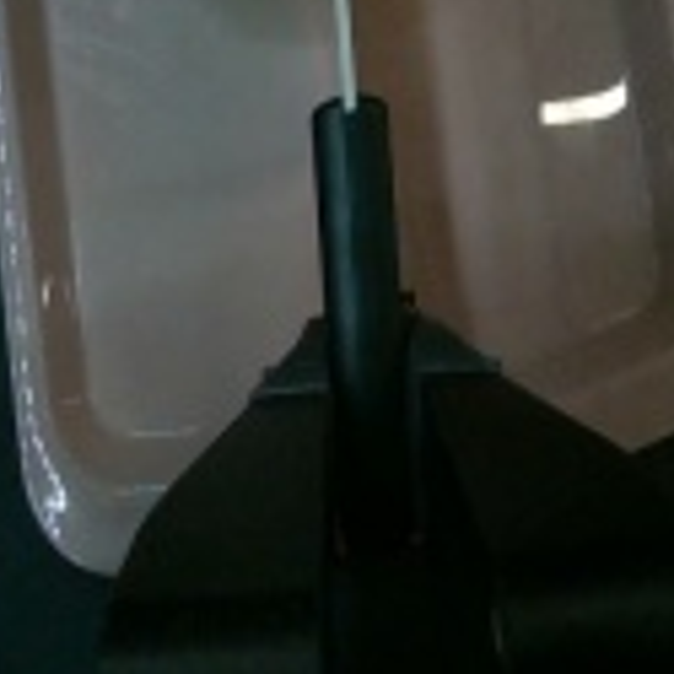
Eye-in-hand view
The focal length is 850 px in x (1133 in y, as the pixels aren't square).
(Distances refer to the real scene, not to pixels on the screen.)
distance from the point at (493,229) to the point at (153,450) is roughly 78 mm
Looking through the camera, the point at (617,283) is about 179 mm away.
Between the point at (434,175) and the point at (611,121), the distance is 40 mm.
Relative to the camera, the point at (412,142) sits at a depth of 177 mm.
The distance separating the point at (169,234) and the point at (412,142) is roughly 52 mm.
